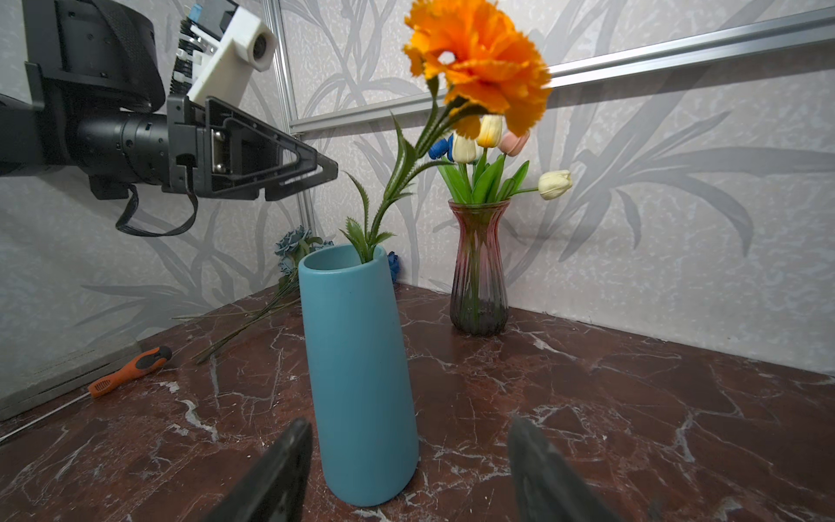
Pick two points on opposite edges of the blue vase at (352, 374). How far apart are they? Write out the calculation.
Real size ≈ 8.4 cm
Edge pixels: (310, 381), (408, 367)
Size in pixels = √((408 − 310)² + (381 − 367)²) = 99 px
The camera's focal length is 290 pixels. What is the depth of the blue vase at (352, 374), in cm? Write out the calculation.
Depth = focal length × real size / size in pixels = 290 × 8.4 / 99 = 24.6 cm
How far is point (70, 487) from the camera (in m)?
0.31
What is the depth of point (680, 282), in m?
0.47
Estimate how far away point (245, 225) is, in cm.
81.2
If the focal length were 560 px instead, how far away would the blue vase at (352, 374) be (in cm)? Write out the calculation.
Depth = focal length × real size / size in pixels = 560 × 8.4 / 99 = 47.5 cm
